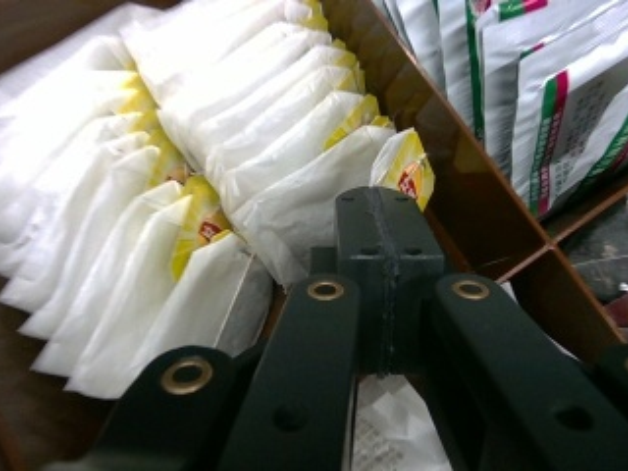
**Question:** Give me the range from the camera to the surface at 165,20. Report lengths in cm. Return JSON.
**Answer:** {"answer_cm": 13}

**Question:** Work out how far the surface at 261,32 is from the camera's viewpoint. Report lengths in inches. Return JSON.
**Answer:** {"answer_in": 5}

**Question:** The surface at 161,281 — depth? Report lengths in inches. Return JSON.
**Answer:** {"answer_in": 5}

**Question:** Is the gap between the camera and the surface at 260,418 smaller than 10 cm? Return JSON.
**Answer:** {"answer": true}

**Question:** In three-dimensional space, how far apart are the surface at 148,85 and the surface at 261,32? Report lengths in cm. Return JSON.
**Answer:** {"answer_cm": 4}

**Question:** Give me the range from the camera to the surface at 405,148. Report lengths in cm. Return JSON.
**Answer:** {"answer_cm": 12}

